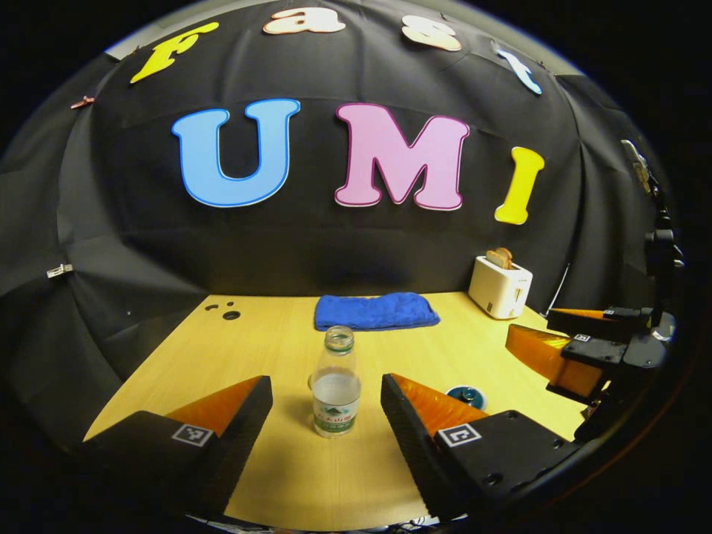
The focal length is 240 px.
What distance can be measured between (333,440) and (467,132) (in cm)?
85.9

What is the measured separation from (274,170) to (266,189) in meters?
0.056

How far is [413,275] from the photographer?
73.4 centimetres

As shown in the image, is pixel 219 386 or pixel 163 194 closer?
pixel 219 386

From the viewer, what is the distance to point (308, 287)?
70.0 centimetres

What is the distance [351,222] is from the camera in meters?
0.614

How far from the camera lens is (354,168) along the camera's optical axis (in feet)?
1.763

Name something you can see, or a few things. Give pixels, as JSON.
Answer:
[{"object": "upright clear plastic water bottle", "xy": [337, 385]}]

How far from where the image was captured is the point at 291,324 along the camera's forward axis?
0.598m

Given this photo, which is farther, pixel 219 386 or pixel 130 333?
pixel 130 333

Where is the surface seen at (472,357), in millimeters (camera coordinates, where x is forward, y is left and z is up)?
(484, -286, -242)

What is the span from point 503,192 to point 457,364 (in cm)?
60.5

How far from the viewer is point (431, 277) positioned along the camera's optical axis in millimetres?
751

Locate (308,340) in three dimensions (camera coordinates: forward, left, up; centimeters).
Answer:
(54.3, 11.3, -20.3)

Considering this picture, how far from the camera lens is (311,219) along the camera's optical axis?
593mm

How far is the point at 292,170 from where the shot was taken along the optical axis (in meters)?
0.519

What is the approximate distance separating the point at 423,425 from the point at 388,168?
59.2cm

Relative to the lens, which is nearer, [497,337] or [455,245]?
[497,337]
